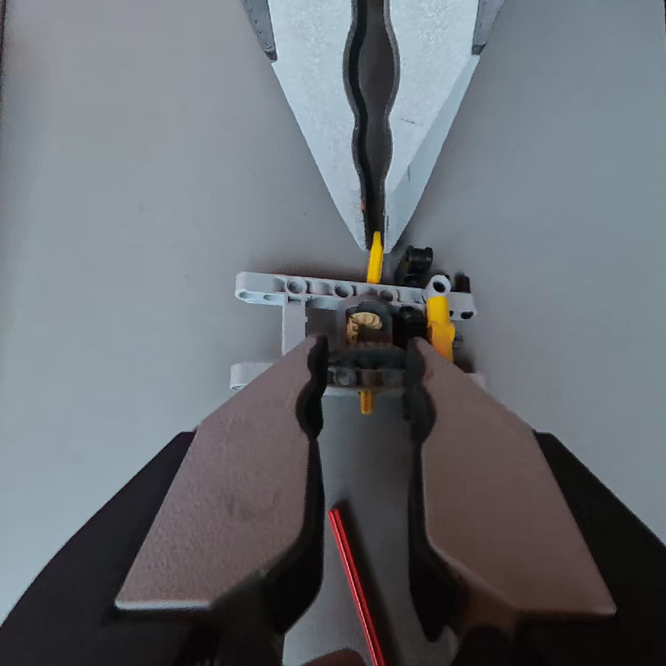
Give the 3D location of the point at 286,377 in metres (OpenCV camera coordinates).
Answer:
(-0.010, 0.012, 0.111)

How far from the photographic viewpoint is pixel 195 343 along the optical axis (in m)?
0.169

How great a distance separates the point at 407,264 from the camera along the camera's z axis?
170mm

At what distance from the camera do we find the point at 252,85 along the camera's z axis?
0.654 feet

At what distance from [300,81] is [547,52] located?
134 millimetres

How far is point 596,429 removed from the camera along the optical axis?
170 mm

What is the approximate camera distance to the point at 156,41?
0.201 metres

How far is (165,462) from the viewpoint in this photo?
87mm

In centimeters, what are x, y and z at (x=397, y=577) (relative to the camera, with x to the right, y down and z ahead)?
(2.3, 8.5, 15.1)

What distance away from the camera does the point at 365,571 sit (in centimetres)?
15.1

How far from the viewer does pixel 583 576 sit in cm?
6.1

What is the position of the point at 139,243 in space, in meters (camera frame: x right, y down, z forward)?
(-0.068, -0.030, 0.178)

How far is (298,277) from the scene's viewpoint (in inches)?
6.41

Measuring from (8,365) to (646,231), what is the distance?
251 mm
